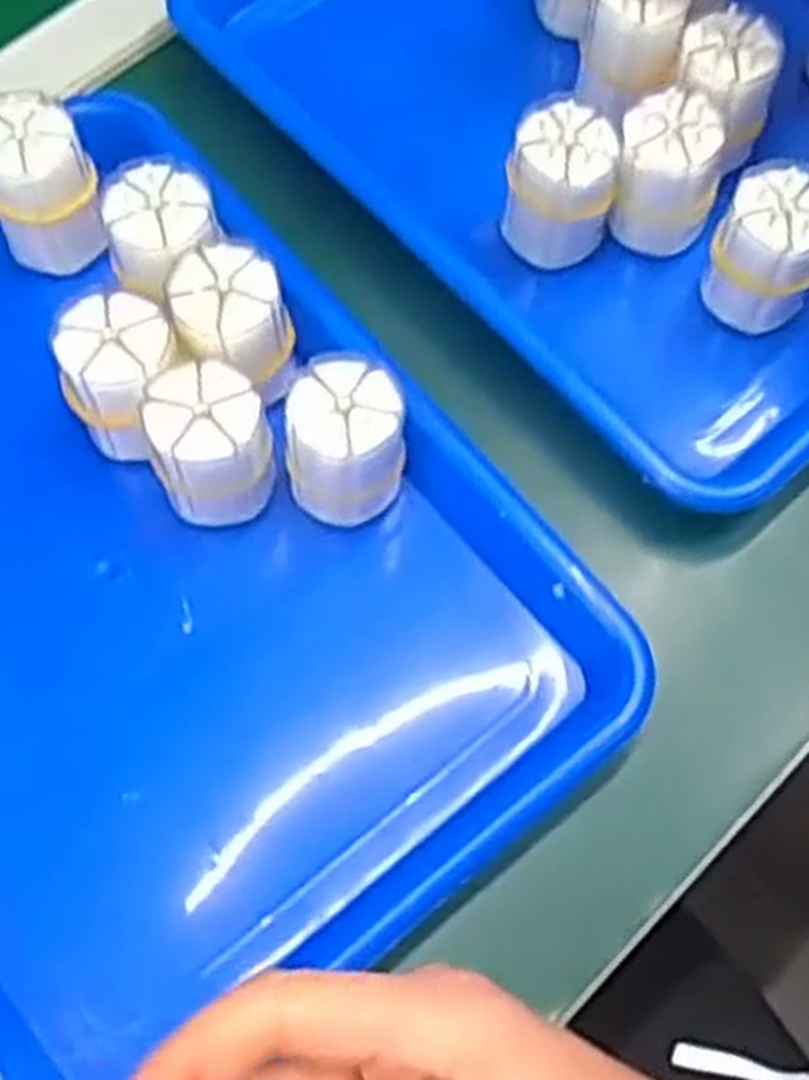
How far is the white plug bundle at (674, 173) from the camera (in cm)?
47.5
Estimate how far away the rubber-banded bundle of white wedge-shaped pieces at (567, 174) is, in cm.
47.2
